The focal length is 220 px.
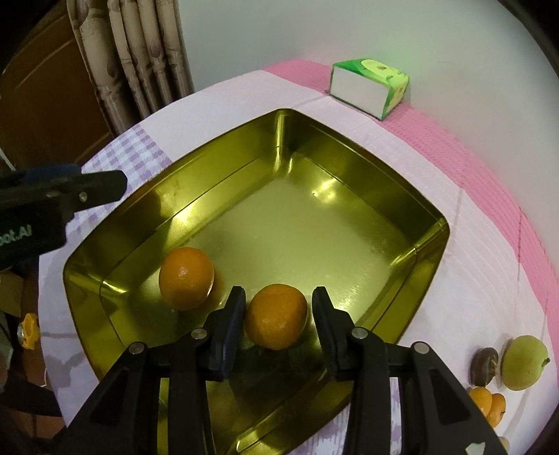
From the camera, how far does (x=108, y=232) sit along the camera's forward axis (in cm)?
11.9

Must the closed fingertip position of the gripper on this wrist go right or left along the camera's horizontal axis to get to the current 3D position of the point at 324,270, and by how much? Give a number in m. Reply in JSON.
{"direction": "right", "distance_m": 0.032}

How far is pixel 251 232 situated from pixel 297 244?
0.037 m

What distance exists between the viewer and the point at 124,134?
23.4 cm

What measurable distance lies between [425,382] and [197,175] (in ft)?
0.612

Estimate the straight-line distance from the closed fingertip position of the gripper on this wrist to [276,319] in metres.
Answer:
0.028

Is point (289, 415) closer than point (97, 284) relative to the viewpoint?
Yes

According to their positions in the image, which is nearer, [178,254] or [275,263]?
[178,254]

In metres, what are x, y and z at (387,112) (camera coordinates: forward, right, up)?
(0.249, 0.161, 0.184)

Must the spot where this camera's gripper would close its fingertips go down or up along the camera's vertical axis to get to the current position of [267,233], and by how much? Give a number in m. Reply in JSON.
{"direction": "up", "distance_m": 0.039}

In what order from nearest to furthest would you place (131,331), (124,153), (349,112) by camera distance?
(131,331) < (124,153) < (349,112)

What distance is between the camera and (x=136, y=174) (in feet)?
0.640

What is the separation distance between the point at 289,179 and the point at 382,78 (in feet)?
0.700

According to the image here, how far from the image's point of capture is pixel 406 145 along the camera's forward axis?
0.761ft

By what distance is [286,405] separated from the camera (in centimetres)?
10.9

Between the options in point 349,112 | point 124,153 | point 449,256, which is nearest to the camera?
point 449,256

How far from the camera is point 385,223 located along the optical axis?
0.172 meters

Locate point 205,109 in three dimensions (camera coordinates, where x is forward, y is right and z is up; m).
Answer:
(0.252, -0.102, 0.180)

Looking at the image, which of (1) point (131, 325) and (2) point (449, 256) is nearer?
(1) point (131, 325)

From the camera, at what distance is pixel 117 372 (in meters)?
0.049

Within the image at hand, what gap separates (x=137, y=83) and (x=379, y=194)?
99.9cm

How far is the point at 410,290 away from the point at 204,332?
12.4cm

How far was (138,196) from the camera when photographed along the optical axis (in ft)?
0.413

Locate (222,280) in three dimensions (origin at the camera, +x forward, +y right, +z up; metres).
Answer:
(0.148, -0.040, -0.030)

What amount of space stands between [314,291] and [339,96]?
300 millimetres

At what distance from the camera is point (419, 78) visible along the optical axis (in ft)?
0.784

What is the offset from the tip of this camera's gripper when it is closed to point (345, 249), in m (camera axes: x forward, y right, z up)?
(0.032, 0.050, 0.027)
